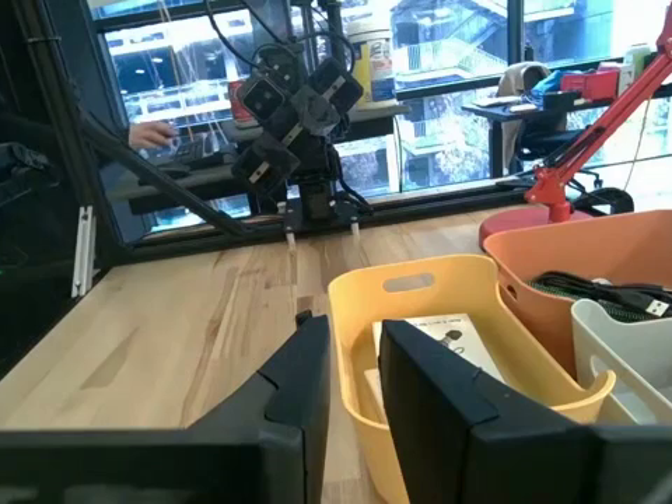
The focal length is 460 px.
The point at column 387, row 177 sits 135.7 inches from the camera.
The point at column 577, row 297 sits 16.0 inches from the camera.
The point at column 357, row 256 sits 25.1 inches from the camera.
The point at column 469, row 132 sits 134.1 inches from the camera.
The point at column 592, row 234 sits 17.3 inches from the camera.
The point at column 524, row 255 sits 17.3 inches from the camera.
